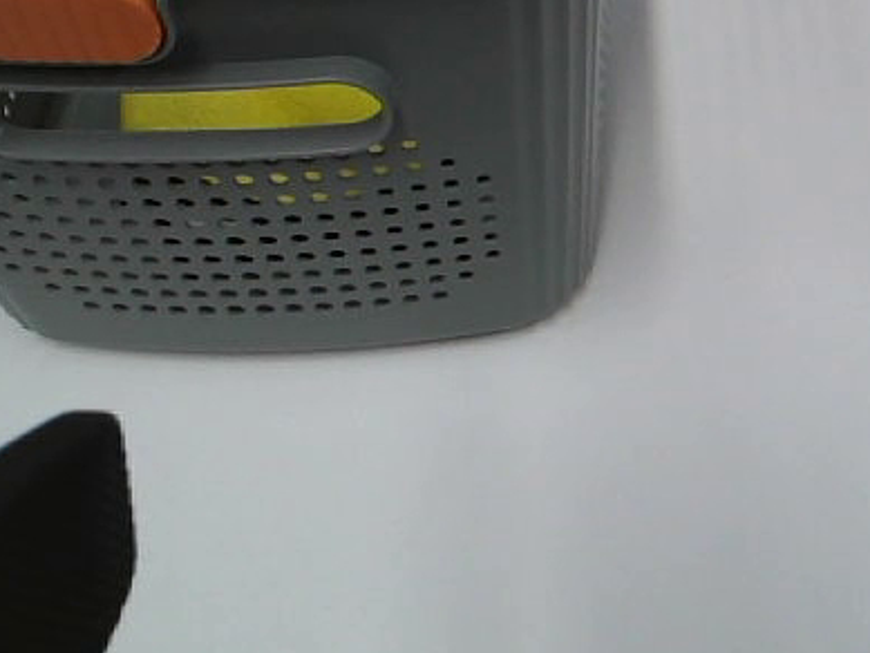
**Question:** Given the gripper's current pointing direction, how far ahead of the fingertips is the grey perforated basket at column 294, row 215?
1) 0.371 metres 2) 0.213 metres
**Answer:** 2

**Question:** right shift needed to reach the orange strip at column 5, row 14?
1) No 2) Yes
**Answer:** 1

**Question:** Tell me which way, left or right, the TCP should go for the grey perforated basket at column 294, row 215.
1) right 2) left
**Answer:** 2

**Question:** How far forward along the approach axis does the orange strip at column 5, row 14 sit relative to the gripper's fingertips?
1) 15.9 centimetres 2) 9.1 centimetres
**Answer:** 1

